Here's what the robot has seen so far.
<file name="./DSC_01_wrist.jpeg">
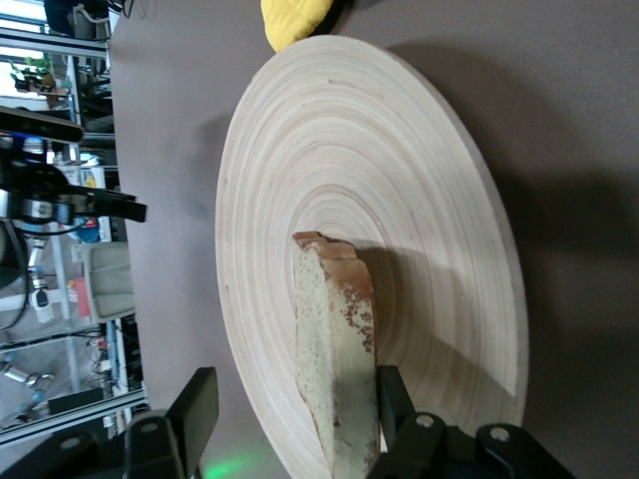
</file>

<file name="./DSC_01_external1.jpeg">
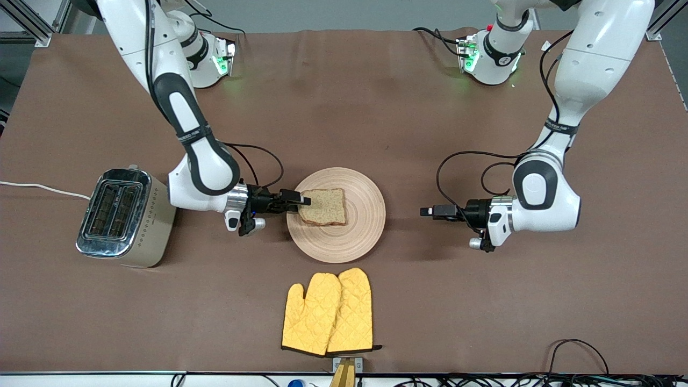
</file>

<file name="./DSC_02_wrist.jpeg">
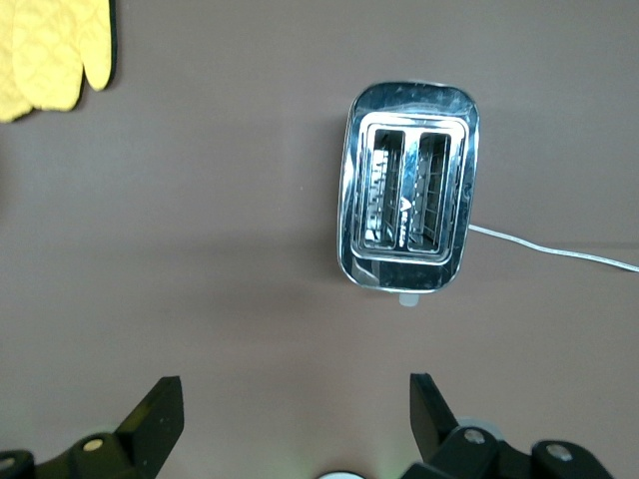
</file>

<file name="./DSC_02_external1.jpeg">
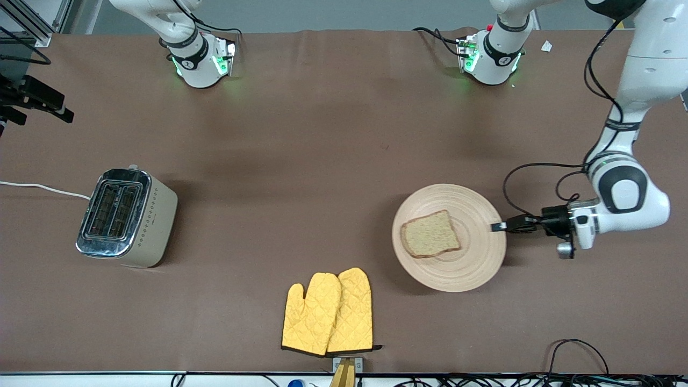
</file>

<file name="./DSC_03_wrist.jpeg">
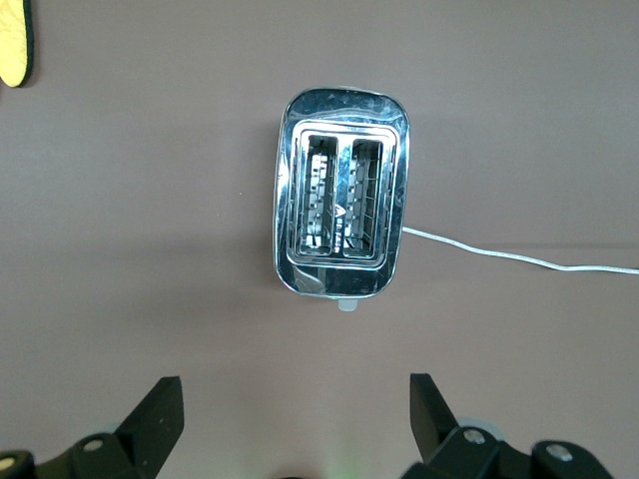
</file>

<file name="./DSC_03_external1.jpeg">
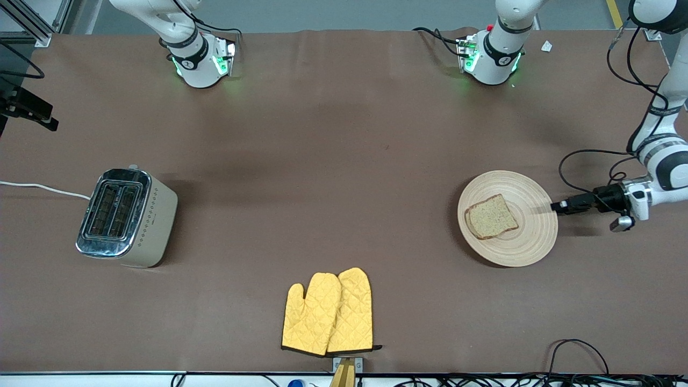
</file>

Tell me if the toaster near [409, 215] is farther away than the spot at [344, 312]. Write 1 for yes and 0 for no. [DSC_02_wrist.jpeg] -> 0
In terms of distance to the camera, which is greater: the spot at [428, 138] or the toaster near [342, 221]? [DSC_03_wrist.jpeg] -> the spot at [428, 138]
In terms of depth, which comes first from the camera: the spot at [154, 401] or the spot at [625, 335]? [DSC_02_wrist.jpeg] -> the spot at [154, 401]
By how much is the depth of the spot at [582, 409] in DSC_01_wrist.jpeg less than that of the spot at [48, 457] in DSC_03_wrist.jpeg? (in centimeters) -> 52.7 cm
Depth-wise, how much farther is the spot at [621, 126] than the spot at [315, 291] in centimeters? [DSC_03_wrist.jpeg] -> ~16.0 cm
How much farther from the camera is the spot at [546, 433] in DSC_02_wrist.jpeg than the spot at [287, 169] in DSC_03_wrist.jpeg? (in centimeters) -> 21.9 cm
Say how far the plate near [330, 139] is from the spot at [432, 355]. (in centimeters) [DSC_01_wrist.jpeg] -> ~14.1 cm
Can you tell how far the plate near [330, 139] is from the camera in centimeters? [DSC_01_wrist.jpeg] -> ~24.3 cm
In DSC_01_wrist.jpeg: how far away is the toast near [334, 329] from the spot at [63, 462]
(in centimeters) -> ~9.2 cm
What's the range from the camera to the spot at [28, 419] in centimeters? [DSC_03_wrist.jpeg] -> ~67.2 cm
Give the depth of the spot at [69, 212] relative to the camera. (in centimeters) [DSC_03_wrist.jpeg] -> ~62.4 cm
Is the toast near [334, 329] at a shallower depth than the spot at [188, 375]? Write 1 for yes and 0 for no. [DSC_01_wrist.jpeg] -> 1
